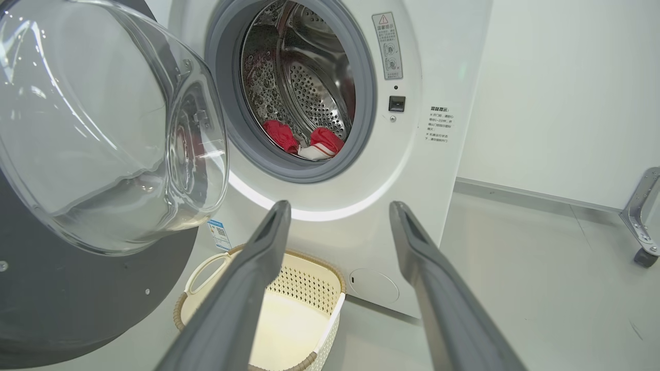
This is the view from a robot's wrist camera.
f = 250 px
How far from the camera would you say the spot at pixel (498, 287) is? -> approximately 59.9 cm
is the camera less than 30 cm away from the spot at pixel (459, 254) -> no
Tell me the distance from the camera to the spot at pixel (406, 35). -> approximately 29.2 cm
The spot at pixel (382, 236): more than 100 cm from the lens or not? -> no
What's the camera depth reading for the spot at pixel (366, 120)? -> approximately 36.2 cm
